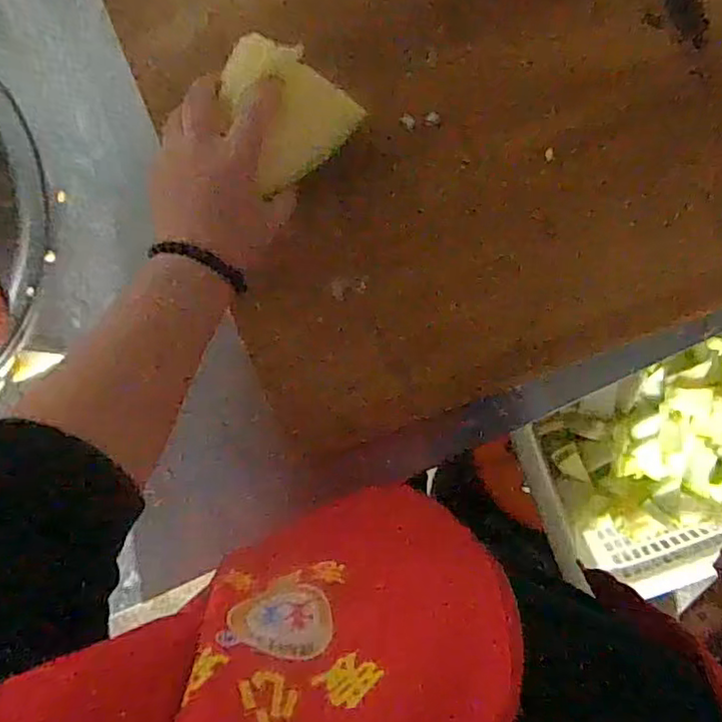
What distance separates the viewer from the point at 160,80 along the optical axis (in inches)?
20.86

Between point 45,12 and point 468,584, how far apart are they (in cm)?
59.1

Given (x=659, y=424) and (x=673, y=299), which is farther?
(x=659, y=424)

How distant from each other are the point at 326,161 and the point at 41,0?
0.294m

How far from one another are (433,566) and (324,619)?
0.204 ft

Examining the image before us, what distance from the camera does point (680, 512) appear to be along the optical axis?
2.337 ft

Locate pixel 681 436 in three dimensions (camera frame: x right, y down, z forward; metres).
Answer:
(0.409, 0.096, 0.692)

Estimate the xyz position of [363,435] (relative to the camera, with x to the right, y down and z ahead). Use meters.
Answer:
(0.009, 0.067, 0.529)

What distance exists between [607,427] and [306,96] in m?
0.533

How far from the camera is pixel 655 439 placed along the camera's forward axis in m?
0.701

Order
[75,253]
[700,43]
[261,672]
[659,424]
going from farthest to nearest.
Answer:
[659,424] > [75,253] > [700,43] > [261,672]

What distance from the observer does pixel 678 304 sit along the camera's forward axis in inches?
19.25

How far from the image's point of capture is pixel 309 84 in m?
0.466

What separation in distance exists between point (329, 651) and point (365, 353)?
1.090ft

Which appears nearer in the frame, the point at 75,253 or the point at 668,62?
the point at 668,62

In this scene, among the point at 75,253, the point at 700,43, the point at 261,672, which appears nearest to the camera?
the point at 261,672

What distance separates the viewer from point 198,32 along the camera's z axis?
1.699 ft

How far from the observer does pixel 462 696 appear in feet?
0.626

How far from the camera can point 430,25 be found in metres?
0.501

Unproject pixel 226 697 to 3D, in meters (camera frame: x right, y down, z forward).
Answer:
(-0.037, 0.101, 0.185)

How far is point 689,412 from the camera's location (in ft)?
2.263

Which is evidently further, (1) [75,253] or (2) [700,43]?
(1) [75,253]

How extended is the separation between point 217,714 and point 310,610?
0.053 metres
